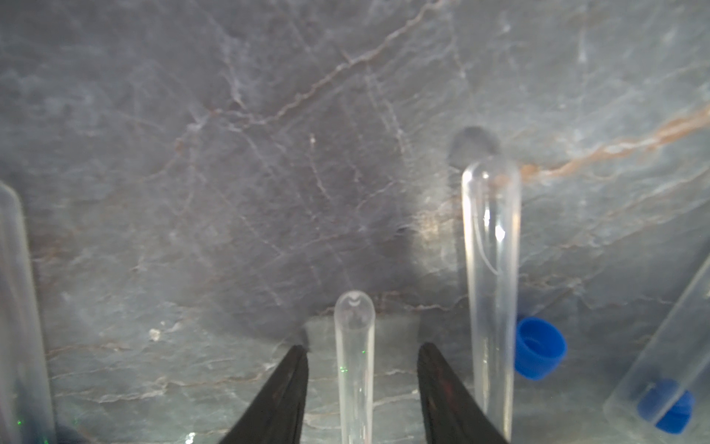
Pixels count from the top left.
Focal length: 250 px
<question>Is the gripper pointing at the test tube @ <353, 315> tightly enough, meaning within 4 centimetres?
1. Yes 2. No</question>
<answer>1</answer>
